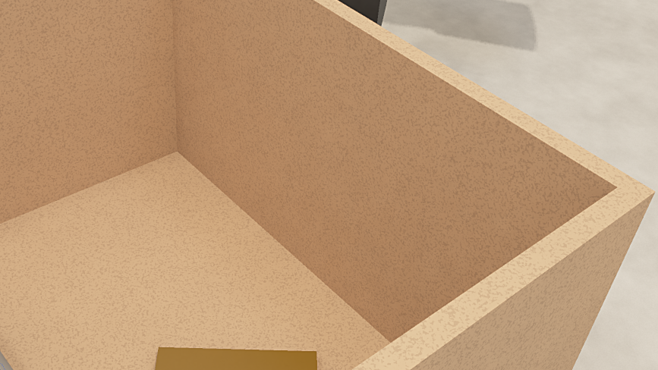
the point at (417, 134) z-depth ... 46.1 centimetres
the point at (49, 322) z-depth ... 55.0 centimetres
the point at (551, 359) z-depth ... 40.9 centimetres
